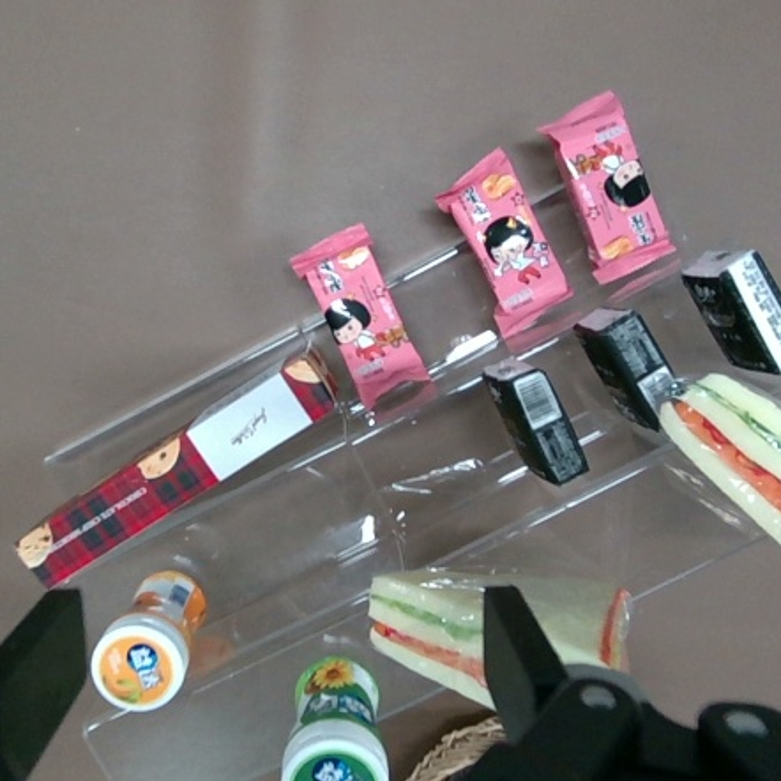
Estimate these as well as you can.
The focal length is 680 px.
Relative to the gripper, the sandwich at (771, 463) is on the right.
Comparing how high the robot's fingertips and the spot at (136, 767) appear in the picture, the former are higher.
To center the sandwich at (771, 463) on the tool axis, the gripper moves 232 mm to the right and 24 mm down.
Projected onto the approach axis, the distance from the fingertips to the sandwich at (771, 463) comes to 189 mm.
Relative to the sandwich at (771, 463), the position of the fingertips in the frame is lower.
